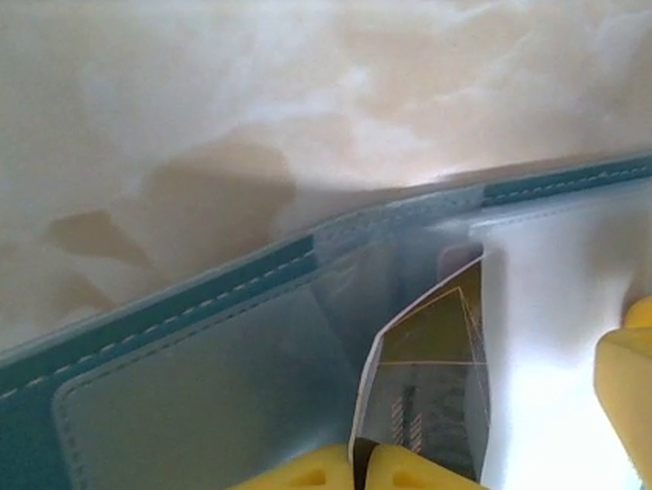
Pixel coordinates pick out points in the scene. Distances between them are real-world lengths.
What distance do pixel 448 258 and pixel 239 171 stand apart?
0.153 ft

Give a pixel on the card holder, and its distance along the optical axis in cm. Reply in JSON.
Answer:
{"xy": [10, 414], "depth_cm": 9.9}

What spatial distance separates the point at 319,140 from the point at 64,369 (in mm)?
57

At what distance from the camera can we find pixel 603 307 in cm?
14.6

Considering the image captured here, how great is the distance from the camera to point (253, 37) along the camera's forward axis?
0.098 m

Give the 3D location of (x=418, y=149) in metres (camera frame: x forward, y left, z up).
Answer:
(0.115, -0.018, 0.018)

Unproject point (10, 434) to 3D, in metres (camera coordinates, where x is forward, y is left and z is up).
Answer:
(0.100, 0.051, -0.031)

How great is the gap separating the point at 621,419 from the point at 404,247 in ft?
0.180

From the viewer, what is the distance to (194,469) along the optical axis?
113mm

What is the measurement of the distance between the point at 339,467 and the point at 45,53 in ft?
0.233

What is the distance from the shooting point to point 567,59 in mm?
122

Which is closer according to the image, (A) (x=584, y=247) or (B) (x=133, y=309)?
(B) (x=133, y=309)

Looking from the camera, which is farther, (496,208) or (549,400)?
(549,400)

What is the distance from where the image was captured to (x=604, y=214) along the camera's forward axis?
5.44 inches

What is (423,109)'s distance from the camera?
0.113m

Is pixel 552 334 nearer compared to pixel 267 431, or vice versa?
pixel 267 431

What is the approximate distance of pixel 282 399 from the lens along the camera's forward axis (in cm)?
11.7

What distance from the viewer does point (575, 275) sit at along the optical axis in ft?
0.458
